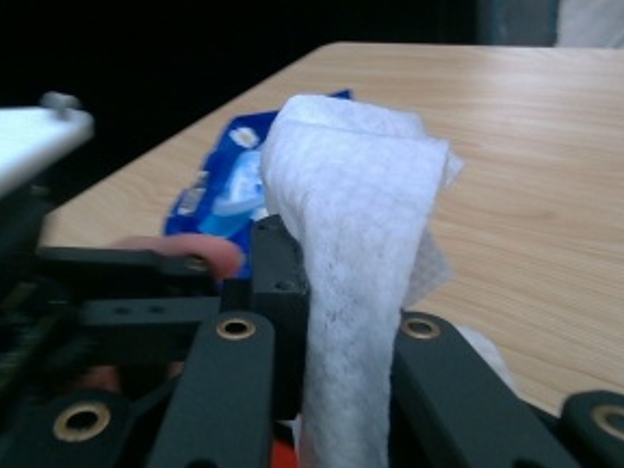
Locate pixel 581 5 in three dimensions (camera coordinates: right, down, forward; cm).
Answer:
(117.7, -100.8, 218.4)

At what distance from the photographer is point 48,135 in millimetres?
98

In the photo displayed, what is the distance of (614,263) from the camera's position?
0.847ft

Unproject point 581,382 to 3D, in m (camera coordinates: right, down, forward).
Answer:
(0.113, 0.063, 0.212)

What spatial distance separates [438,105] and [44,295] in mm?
386

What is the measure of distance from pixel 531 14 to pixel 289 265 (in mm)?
1896

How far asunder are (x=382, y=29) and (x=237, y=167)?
3.515ft

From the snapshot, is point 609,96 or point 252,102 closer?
point 609,96

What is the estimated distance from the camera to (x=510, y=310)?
0.25m

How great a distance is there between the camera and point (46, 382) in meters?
0.12

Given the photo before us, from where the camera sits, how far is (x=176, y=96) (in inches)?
32.82

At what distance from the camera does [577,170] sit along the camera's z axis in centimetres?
32.3

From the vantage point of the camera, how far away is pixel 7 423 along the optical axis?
0.345 ft

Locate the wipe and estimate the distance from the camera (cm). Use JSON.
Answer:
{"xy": [356, 280], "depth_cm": 7.9}

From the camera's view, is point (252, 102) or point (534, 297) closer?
point (534, 297)

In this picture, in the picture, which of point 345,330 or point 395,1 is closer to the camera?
point 345,330

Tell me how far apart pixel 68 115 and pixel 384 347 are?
0.09 meters

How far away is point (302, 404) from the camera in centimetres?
8.5
